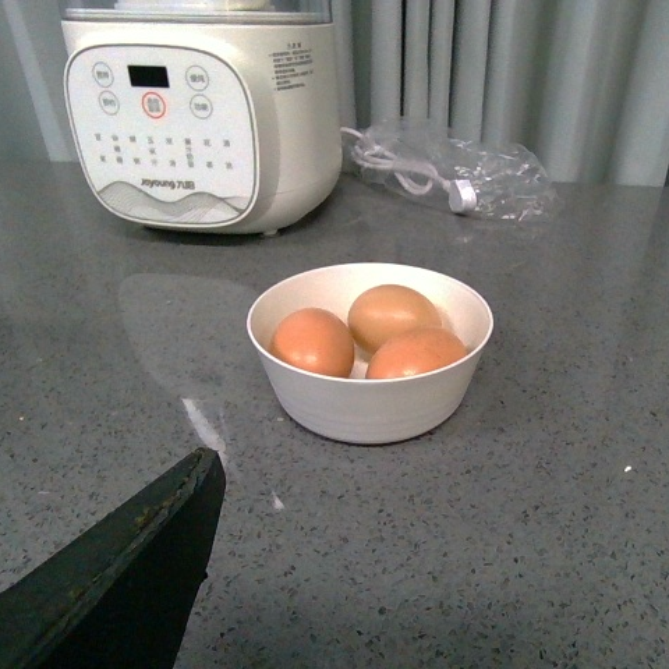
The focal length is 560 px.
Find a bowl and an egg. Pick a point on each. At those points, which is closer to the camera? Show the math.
Bowl: at (357, 410), depth ≈ 23.6 cm
Egg: at (311, 340), depth ≈ 26.3 cm
Compare the depths: 23.6 < 26.3
Closer to the camera: bowl
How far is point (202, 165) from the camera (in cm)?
42.1
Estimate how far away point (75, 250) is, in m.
0.461
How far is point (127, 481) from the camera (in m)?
0.238
